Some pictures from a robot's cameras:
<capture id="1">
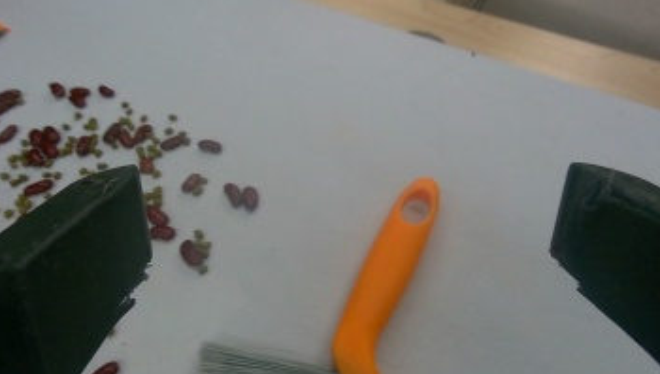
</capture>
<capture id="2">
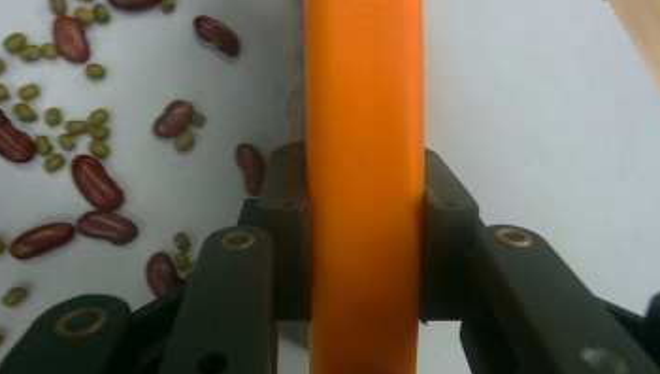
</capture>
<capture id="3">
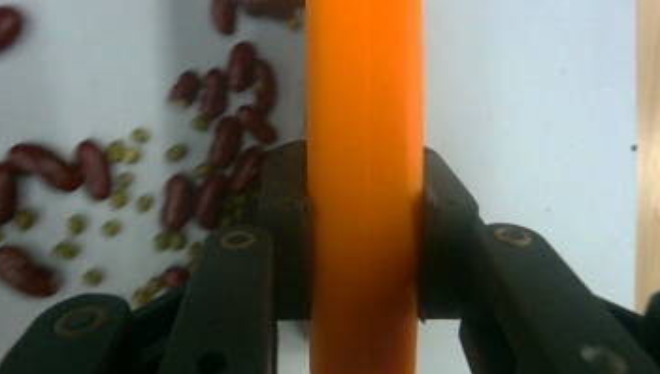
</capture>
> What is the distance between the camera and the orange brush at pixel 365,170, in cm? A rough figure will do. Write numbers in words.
six centimetres
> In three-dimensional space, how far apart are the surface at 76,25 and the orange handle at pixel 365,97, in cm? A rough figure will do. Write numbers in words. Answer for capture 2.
nine centimetres
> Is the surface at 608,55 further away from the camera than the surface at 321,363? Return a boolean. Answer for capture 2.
true
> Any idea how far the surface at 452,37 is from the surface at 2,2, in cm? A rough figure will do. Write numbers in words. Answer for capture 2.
sixteen centimetres
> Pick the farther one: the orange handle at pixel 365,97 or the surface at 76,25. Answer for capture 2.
the surface at 76,25
